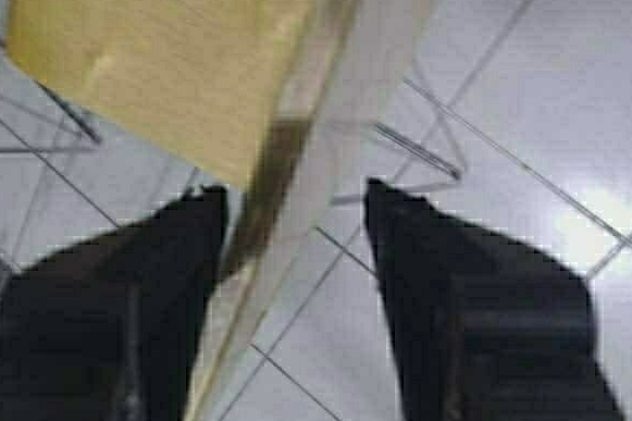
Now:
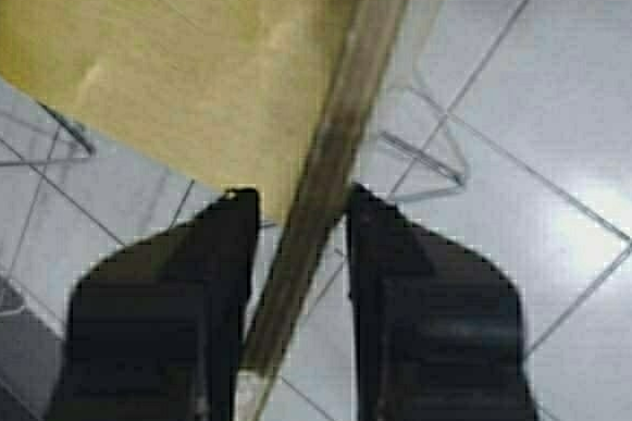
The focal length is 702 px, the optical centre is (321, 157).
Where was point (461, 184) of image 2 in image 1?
[459, 179]
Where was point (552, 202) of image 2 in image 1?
[551, 202]
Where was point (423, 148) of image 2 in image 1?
[421, 142]
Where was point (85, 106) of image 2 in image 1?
[94, 96]
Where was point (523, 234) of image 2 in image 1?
[519, 231]
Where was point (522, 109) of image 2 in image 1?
[521, 108]
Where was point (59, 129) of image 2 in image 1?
[65, 119]
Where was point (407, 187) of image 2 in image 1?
[407, 179]
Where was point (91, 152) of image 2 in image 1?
[97, 141]
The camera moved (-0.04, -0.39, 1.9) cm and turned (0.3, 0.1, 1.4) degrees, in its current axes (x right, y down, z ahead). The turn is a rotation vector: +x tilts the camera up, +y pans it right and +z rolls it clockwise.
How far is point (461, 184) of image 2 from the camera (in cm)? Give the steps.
Same point in image 1: (459, 179)
Lens distortion: small
Without the rotation = (459, 179) rotated by (-0.3, -0.1, -1.4) degrees = (458, 179)
Disparity in y = 179 - 184 = -5 px, too small to triangulate
Estimated depth ~ 98.2 cm
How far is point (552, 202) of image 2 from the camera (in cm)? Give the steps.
Same point in image 1: (551, 202)
Lens distortion: small
Without the rotation = (551, 202) rotated by (-0.3, -0.1, -1.4) degrees = (551, 200)
Disparity in y = 200 - 202 = -2 px, too small to triangulate
Estimated depth ~ 93.9 cm
